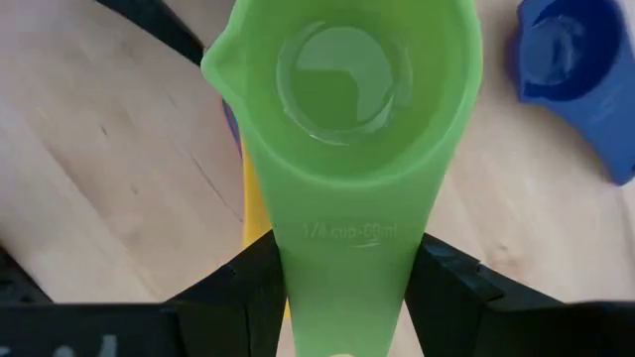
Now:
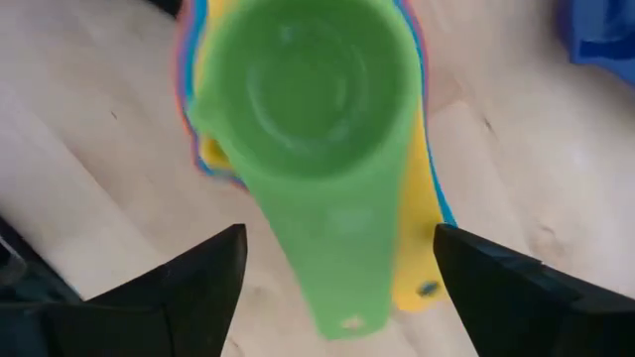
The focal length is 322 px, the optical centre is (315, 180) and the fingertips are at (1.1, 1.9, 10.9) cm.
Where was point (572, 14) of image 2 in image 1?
[519, 59]
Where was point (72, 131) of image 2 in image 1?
[60, 141]
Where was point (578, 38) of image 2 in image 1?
[523, 78]
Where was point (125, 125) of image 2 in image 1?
[116, 142]
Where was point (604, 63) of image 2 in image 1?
[547, 104]
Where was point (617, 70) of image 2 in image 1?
[559, 111]
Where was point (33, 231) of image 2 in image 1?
[9, 238]
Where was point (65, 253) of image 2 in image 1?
[39, 260]
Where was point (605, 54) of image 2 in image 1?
[546, 95]
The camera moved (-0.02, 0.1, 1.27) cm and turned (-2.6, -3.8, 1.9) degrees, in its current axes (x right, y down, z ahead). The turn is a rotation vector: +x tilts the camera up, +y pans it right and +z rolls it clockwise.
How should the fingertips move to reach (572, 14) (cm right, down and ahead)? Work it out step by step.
Same point in image 1: (519, 59)
Lens distortion: small
Without the rotation = (519, 59) rotated by (2.6, 3.8, -1.9) degrees = (550, 28)
Parallax in x = 550 - 572 = -22 px
Pixels from centre = 550 - 315 = 235 px
Depth = (focal length * move right - pixels from centre * move ahead) / parallax = (322 * (-0.02) - 235 * 1.27) / (-22) = (-6.44 - 298.45) / (-22) = -304.89 / (-22) = 13.9 cm
Right of the camera: about 11.3 cm
Down from the camera: about -7.3 cm
From the fingertips = (right, down, depth) - fingertips = (11.3, -7.3, 13.9) - (1.1, 1.9, 10.9) = (10.2, -9.2, 3.0) cm
Between the fingers? no
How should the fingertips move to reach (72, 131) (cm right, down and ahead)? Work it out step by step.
Same point in image 1: (60, 141)
Lens distortion: small
Without the rotation = (60, 141) rotated by (2.6, 3.8, -1.9) degrees = (90, 136)
Parallax in x = 90 - 72 = 18 px
Pixels from centre = 90 - 315 = -225 px
Depth = (focal length * move right - pixels from centre * move ahead) / parallax = (322 * (-0.02) - (-225) * 1.27) / 18 = (-6.44 - (-285.75)) / 18 = 279.31 / 18 = 15.5 cm
Right of the camera = (x - centre x) * depth / focal length = (72 - 315) * 15.5 / 322 = -11.7 cm
Down from the camera = (y - centre y) * depth / focal length = (131 - 180) * 15.5 / 322 = -2.4 cm
From the fingertips = (right, down, depth) - fingertips = (-11.7, -2.4, 15.5) - (1.1, 1.9, 10.9) = (-12.8, -4.3, 4.6) cm
Between the fingers? no
